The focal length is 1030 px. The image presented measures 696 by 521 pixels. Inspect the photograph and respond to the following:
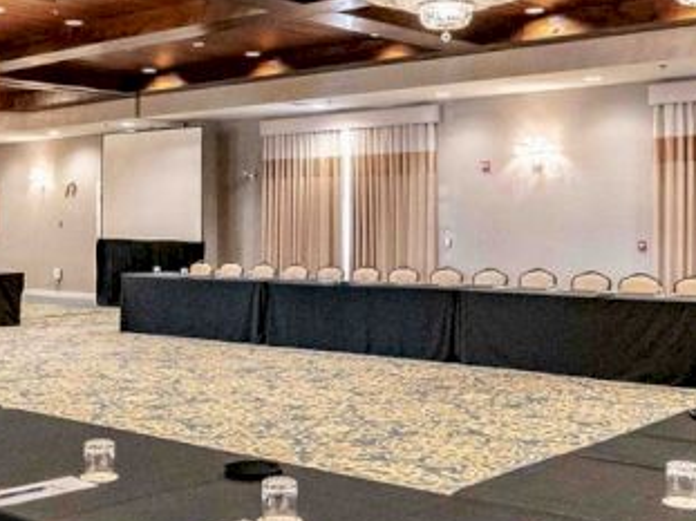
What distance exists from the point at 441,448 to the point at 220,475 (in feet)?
12.2

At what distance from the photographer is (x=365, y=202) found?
572 inches

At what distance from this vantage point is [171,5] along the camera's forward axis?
9.60 metres

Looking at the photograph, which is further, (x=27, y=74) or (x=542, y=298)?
(x=27, y=74)

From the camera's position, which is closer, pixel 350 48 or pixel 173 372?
pixel 173 372

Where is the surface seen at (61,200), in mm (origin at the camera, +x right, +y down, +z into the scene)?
(-5174, -1088, 18190)

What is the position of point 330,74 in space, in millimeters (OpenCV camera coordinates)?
(-242, -2365, 13099)

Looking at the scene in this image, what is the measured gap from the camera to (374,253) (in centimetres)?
1448

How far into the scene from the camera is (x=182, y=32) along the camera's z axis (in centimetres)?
946

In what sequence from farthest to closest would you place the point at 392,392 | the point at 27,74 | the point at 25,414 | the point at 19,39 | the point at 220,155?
the point at 220,155 → the point at 27,74 → the point at 19,39 → the point at 392,392 → the point at 25,414

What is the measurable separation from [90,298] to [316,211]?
4.80m

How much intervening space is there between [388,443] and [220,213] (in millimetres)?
10325

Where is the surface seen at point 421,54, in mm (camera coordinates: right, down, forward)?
(841, -2405, 12114)

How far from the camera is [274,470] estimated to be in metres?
2.71

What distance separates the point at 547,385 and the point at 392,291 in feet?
6.83

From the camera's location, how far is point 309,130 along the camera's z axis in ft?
49.2

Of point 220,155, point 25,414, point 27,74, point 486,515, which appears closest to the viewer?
point 486,515

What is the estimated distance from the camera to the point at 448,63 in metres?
12.1

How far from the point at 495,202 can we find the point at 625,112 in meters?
1.93

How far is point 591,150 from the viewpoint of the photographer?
12671mm

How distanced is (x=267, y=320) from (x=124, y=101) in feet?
19.4

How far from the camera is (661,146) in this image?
12127 millimetres

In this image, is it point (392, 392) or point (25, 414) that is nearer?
point (25, 414)
